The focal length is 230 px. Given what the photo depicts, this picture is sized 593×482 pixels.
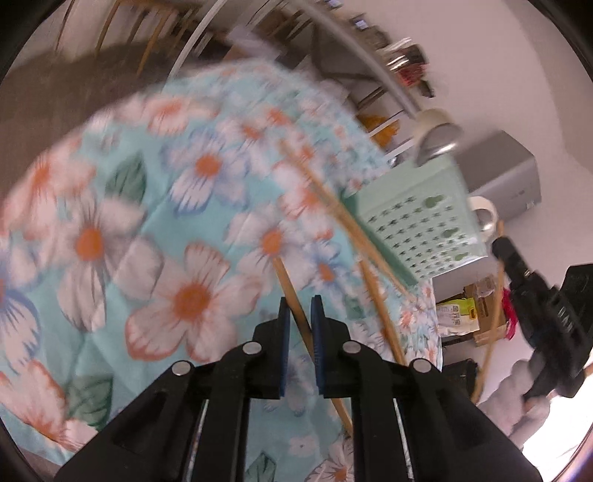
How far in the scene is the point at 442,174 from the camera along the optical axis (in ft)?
0.588

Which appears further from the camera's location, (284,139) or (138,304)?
(284,139)

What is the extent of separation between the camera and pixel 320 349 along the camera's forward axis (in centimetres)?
8.0

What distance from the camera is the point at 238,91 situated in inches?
8.06

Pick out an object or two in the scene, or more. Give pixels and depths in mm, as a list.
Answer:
- white mug (481, 215): 226 mm
- mint-green utensil rack (418, 226): 237 mm
- floral tablecloth (155, 230): 100 mm
- wooden chopstick (287, 281): 141 mm

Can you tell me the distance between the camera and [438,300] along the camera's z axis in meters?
1.926

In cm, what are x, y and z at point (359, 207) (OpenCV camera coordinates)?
(7.1, -4.8, 24.8)

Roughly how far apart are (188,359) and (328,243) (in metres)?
0.149

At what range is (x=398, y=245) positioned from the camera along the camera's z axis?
267 millimetres

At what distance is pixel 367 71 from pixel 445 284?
209.5cm

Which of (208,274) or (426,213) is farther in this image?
(426,213)

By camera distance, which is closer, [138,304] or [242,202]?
[138,304]

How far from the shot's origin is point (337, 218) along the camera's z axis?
8.85 inches

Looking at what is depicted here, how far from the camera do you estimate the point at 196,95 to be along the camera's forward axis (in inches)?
6.14

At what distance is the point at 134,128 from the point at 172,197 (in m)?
0.061

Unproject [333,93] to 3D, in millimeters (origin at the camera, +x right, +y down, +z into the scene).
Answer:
(225, -968, 1155)

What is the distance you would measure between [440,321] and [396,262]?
1.428 metres

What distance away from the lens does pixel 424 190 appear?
199 millimetres
